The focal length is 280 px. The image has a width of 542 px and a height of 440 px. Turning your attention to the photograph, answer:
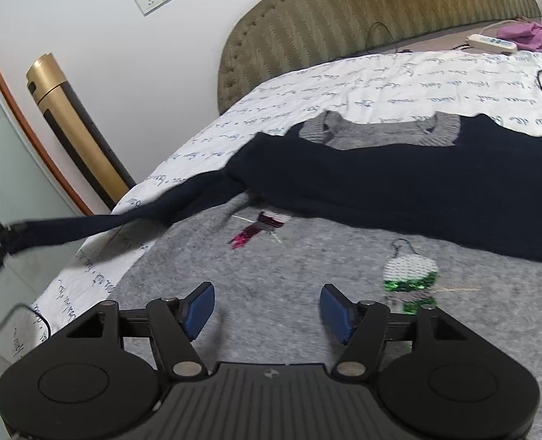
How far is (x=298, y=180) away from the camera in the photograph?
10.07 inches

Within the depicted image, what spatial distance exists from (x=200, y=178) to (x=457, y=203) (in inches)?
11.11

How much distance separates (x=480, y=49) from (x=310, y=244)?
2.790ft

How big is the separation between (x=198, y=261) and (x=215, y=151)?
0.27 m

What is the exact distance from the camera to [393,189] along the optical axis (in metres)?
0.20

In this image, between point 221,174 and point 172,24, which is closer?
point 221,174

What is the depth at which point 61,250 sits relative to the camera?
81.7 cm

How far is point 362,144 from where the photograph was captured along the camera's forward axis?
29.1 cm

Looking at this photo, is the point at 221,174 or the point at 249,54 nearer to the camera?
the point at 221,174

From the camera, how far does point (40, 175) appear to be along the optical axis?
83.3 centimetres

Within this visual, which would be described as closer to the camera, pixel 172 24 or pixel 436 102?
pixel 436 102

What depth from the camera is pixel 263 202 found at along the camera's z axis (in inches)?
11.05

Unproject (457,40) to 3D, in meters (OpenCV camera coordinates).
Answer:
(0.692, -0.668, 0.691)

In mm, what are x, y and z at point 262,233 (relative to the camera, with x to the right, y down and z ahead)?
(-7, 12, 250)

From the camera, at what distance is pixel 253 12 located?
0.76 metres

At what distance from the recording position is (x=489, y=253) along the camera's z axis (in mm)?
137

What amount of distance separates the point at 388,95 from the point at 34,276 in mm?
1041

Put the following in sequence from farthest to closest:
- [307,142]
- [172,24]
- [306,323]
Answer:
[172,24], [307,142], [306,323]

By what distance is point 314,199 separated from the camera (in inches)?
9.33

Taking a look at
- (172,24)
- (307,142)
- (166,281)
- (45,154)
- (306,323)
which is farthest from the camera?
(45,154)

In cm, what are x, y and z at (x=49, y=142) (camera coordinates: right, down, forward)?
(-91.5, -32.5, 85.1)

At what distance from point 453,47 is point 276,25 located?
1.988 feet

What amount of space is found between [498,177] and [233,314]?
0.741 feet
